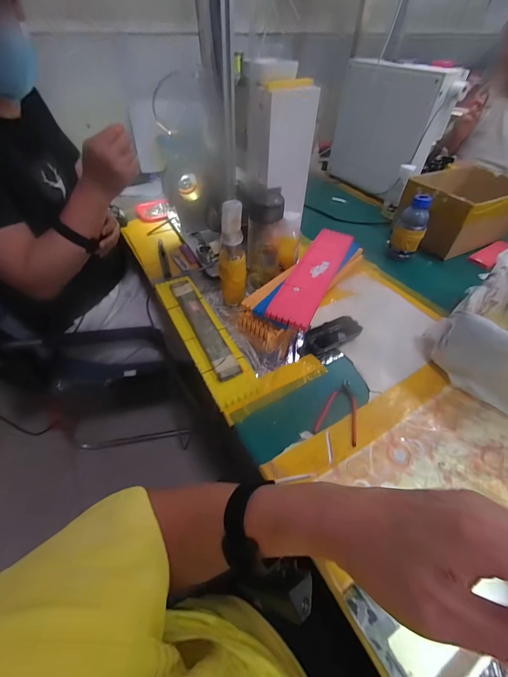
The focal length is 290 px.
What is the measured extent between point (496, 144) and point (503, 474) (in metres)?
1.256

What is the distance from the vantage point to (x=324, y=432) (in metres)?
0.448

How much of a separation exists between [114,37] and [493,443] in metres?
1.625

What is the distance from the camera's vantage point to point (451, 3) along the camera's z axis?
157.9cm

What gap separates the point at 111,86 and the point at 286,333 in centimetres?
126.8

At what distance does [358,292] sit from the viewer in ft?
2.235

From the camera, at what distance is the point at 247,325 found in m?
0.592

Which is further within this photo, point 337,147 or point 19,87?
point 337,147

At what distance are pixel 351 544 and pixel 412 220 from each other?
2.547 ft

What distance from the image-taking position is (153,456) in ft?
3.776

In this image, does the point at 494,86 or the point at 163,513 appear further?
the point at 494,86

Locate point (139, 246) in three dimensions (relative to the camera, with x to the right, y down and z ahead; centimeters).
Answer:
(-32.7, -26.4, 83.0)

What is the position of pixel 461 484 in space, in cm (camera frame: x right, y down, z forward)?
(29.1, 20.5, 40.7)

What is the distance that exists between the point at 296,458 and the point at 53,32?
1.426 meters

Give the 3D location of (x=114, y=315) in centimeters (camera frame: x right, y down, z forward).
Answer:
(-41.8, -7.0, 87.0)

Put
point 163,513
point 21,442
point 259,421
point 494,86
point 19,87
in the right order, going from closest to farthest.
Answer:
point 163,513, point 259,421, point 19,87, point 494,86, point 21,442

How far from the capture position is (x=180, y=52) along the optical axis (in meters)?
1.171

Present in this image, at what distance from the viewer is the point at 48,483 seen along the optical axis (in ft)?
4.762

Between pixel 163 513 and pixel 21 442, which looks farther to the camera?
pixel 21 442

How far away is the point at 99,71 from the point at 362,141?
0.996 metres

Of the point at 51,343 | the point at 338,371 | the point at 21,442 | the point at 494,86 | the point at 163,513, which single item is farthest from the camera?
the point at 21,442

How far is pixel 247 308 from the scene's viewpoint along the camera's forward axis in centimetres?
58.1

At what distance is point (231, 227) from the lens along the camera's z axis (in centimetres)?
52.7
